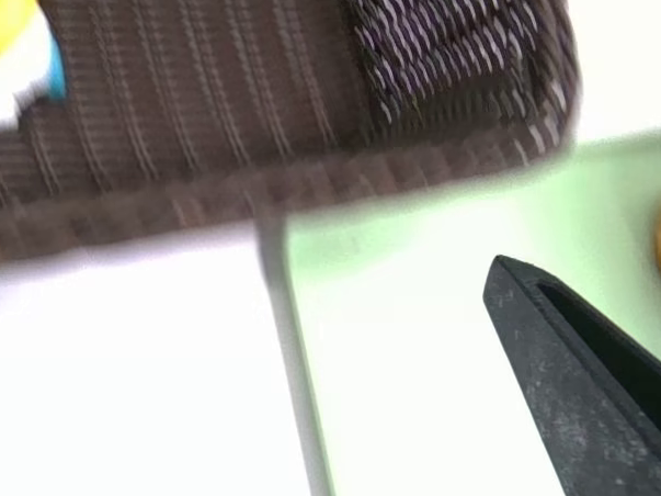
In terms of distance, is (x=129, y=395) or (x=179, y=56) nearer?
(x=129, y=395)

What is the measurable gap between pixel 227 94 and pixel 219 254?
0.076 meters

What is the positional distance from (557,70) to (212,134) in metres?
0.144

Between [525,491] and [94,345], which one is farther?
[525,491]

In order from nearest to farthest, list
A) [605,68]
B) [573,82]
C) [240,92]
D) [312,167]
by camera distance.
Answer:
[312,167] → [573,82] → [240,92] → [605,68]

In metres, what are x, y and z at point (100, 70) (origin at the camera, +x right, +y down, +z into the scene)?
(-0.107, -0.083, 0.321)

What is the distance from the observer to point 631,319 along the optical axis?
390 mm

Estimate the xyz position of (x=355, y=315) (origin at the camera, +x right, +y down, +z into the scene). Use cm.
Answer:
(1.0, 3.2, 34.2)

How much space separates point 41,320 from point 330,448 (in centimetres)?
14.2

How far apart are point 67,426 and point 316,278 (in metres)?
0.133

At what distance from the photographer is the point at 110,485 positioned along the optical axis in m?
0.288

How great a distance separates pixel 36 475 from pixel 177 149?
159 millimetres

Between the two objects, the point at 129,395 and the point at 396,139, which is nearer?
the point at 129,395

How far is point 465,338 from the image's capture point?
35.8 centimetres

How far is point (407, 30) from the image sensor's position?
33.9cm

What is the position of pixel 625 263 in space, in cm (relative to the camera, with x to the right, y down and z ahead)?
(14.6, 0.9, 39.7)

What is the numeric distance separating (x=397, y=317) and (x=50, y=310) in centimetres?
16.2

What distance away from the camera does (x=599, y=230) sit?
39.6 centimetres

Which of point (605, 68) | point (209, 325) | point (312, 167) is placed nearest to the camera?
point (312, 167)

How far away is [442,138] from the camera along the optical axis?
0.313 meters

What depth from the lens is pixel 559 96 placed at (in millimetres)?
281

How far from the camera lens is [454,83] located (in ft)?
1.040

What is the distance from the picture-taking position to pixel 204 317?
1.048ft
